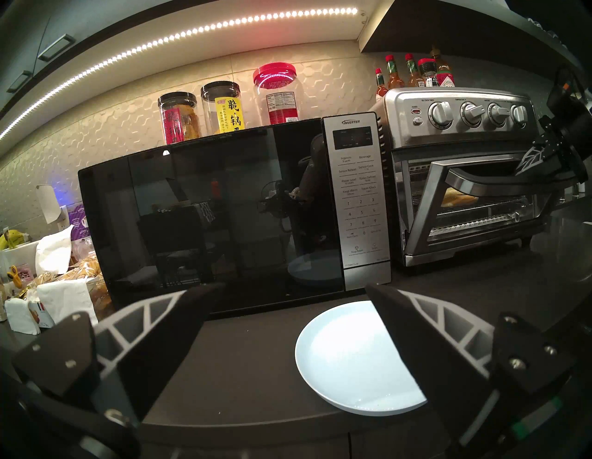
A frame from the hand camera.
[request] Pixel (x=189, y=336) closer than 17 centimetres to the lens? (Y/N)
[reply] Y
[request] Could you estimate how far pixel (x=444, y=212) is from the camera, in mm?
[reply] 421 millimetres
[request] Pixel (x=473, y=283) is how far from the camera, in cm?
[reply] 35.4 centimetres
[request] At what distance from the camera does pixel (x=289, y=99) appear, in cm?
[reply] 55.0 centimetres
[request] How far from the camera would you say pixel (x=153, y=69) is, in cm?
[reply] 61.6 centimetres
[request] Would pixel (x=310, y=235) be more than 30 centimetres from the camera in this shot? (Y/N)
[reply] Y
